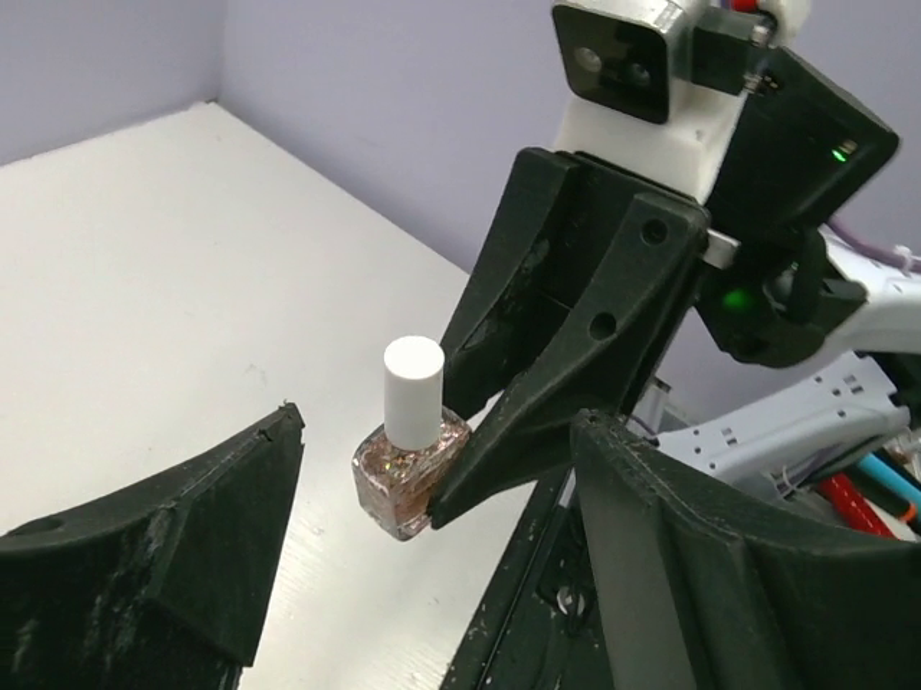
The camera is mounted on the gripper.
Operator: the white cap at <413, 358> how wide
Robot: 1.5 centimeters
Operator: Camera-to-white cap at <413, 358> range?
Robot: 14.7 centimeters
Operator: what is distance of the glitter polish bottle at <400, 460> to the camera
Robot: 16.6 centimeters
